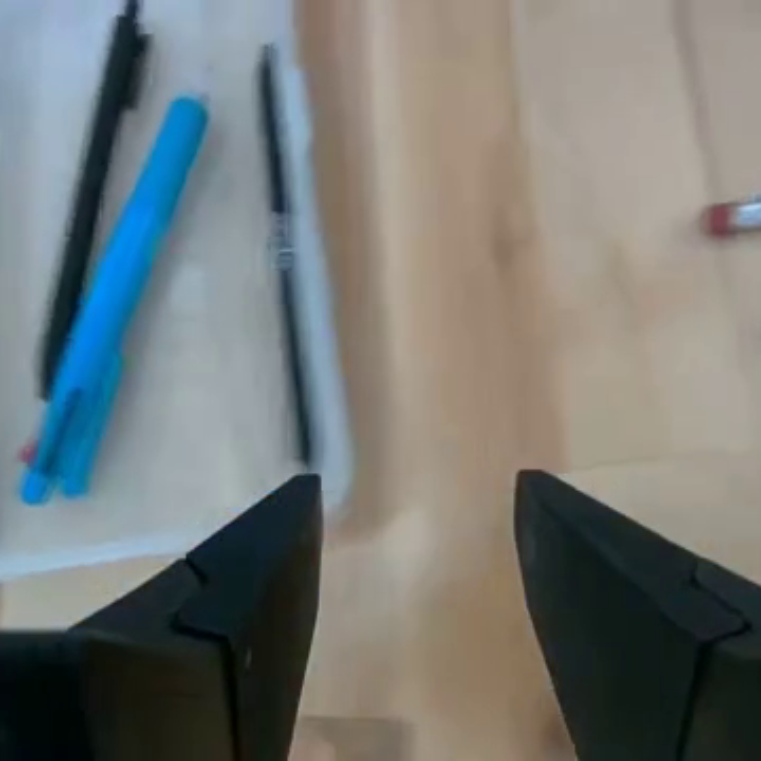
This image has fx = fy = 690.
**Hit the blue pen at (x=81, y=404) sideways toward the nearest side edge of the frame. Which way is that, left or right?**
left

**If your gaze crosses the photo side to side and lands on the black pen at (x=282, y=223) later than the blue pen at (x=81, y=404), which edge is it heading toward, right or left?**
right

